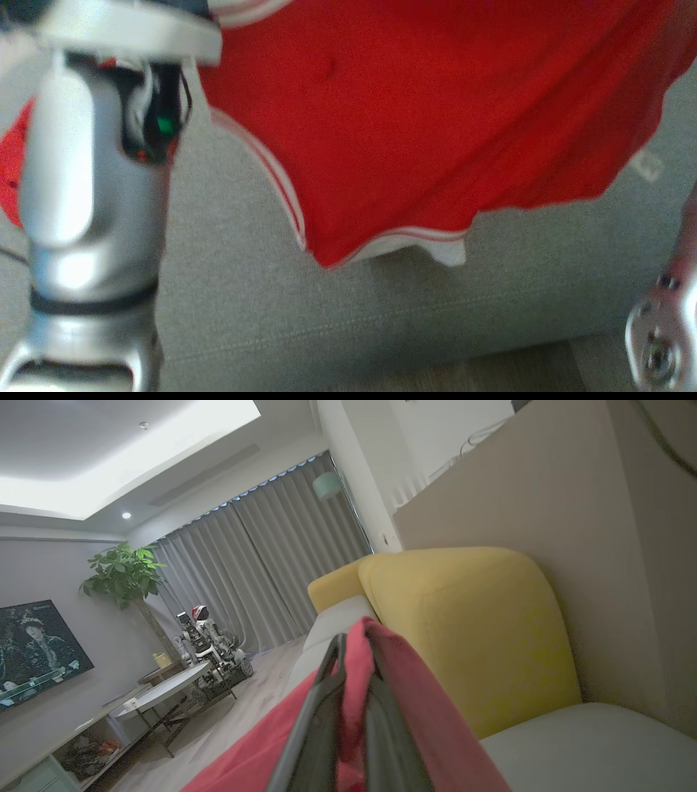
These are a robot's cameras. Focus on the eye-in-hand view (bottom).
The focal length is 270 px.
Range to the round table at x=163, y=688? Measure in m. Answer: approximately 2.13 m
Estimate the distance that separates the yellow sofa backrest at x=468, y=629 and the point at x=595, y=725. Measure in m. Answer: approximately 0.26 m
The point at x=325, y=454 from the round table at x=163, y=688, distance? Measure in m. Answer: approximately 3.20 m
what depth is the yellow sofa backrest at x=468, y=629 at
Measure in m. Answer: approximately 0.53 m
From where the camera stands, is the point at x=595, y=725 or the point at x=325, y=454 closer? Answer: the point at x=595, y=725
I'd like the distance from the camera to the point at x=576, y=685. Measure in m. Answer: approximately 0.56 m
Say the depth of the point at x=55, y=657. Measure in m. Answer: approximately 2.16 m
What's the depth to the point at x=601, y=498? Measure in m. Answer: approximately 0.38 m
